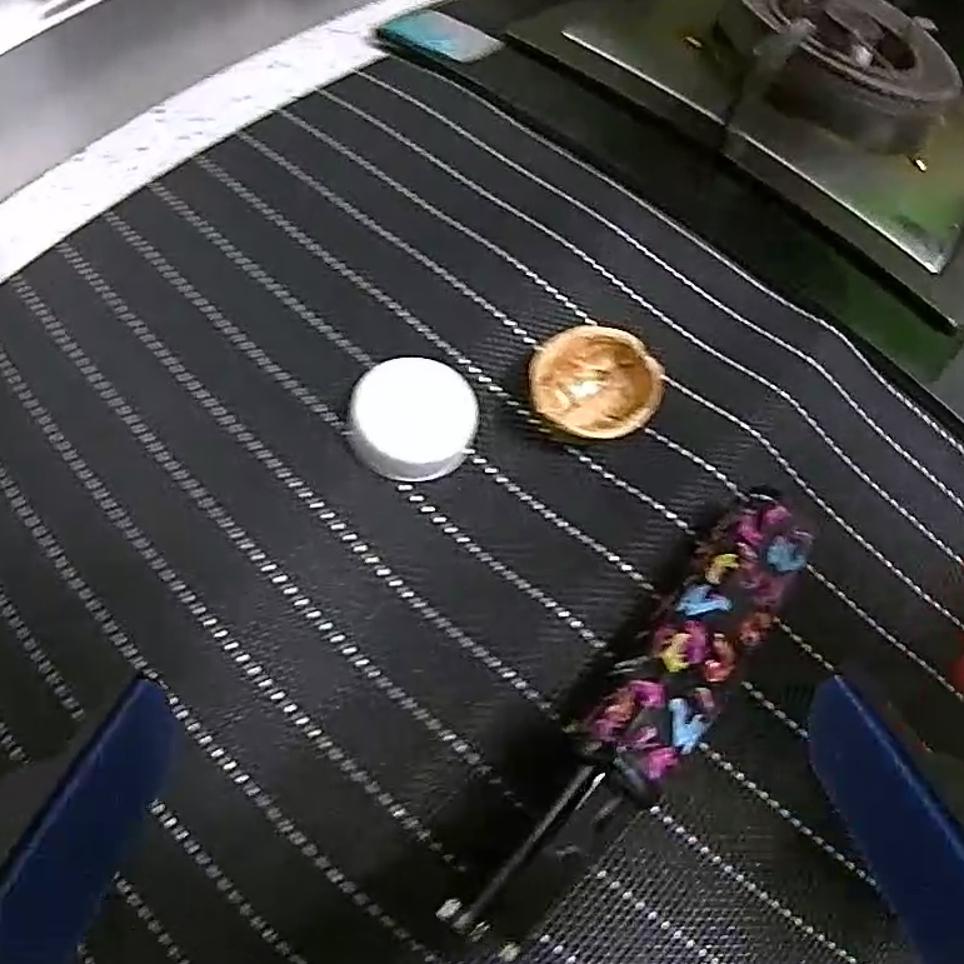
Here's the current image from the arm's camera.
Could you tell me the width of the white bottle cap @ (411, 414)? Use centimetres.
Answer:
3.3
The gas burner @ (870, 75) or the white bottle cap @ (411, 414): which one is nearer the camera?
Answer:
white bottle cap
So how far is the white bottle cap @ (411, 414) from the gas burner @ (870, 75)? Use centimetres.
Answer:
24.6
